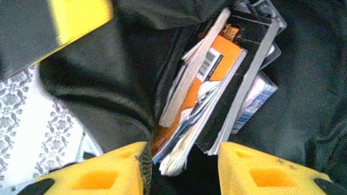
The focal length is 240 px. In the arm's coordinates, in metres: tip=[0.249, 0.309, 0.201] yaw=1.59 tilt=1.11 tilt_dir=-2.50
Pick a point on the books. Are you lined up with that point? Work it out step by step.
Books: at (222, 86)
Where the gripper would land, going straight down: (341, 152)
Offset right in the picture ~ -0.072 m
Offset up in the picture ~ 0.062 m
Picture right, in the arm's axes = (cos(yaw), sin(yaw)) = (cos(1.59), sin(1.59)) = (-0.019, 1.000)
Picture up, in the arm's axes = (-sin(yaw), cos(yaw)) = (-1.000, -0.019)
Move = offset right * picture right + offset up * picture up = -0.072 * (-0.019, 1.000) + 0.062 * (-1.000, -0.019) = (-0.061, -0.073) m
Target = tip + move = (0.249, 0.309) + (-0.061, -0.073) = (0.188, 0.236) m
Length of the move = sqrt((-0.061)**2 + (-0.073)**2) = 0.095 m
Lined up (within 0.02 m)? 0.095 >= 0.02, so no
